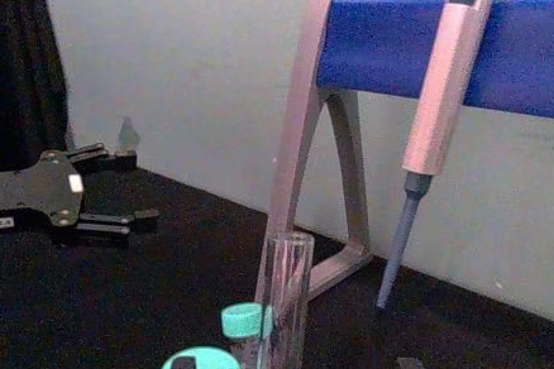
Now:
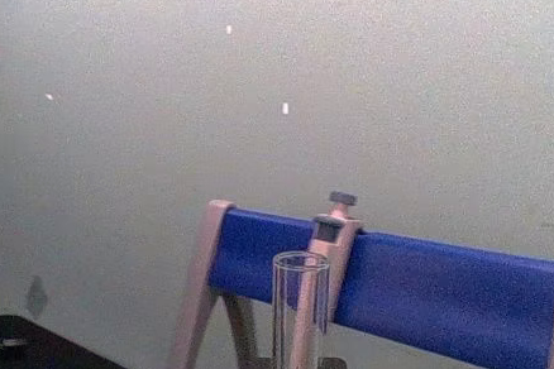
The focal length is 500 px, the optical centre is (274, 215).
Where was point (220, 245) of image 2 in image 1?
[327, 40]
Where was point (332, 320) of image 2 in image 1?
[461, 101]
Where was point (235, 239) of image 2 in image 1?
[345, 28]
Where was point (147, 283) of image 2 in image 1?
[239, 110]
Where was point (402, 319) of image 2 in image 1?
[548, 90]
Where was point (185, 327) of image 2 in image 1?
[293, 130]
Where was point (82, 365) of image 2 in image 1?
[182, 195]
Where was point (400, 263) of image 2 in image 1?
[548, 27]
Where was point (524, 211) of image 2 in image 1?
out of view
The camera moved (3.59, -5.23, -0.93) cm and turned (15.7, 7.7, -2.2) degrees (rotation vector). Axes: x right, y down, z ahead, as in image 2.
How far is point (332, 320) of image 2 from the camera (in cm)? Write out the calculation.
Match in image 1: (461, 101)
Lens distortion: small
Without the rotation = (461, 101) rotated by (-15.7, -7.7, 2.2) degrees = (386, 247)
Disparity in y = 247 − 320 = -73 px
Pixels from centre = 247 − 215 = 32 px
Depth = (focal length × move down − pixels from centre × move ahead) / disparity = (500 × (-5.23) − 32 × (-0.93)) / (-73) = (-2615 − (-29.76)) / (-73) = -2585.24 / (-73) = 35.4 cm
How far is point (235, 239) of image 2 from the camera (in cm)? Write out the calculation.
Match in image 1: (345, 28)
Lens distortion: small
Without the rotation = (345, 28) rotated by (-15.7, -7.7, 2.2) degrees = (279, 176)
Disparity in y = 176 − 239 = -63 px
Pixels from centre = 176 − 215 = -39 px
Depth = (focal length × move down − pixels from centre × move ahead) / disparity = (500 × (-5.23) − (-39) × (-0.93)) / (-63) = (-2615 − 36.27) / (-63) = -2651.27 / (-63) = 42.1 cm
